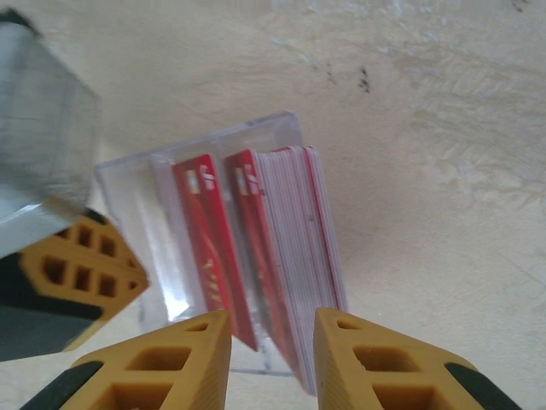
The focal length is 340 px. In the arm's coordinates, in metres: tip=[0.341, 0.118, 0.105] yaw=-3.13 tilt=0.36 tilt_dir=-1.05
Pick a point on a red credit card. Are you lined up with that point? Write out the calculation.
Red credit card: pixel (196, 175)
Going straight down, the gripper lands at: (283, 297)
Offset right in the picture ≈ -0.045 m
Offset up in the picture ≈ 0.037 m
Picture right, in the arm's axes = (cos(yaw), sin(yaw)) = (cos(-3.13), sin(-3.13)) = (-1.000, -0.012)
Picture up, in the arm's axes = (-sin(yaw), cos(yaw)) = (0.012, -1.000)
Move = offset right × picture right + offset up × picture up = -0.045 × (-1.000, -0.012) + 0.037 × (0.012, -1.000) = (0.045, -0.036) m
Target = tip + move = (0.341, 0.118) + (0.045, -0.036) = (0.386, 0.082) m
Length of the move = √(0.045² + (-0.036)²) = 0.058 m
Lined up (within 0.02 m)? 0.058 ≥ 0.02, so no
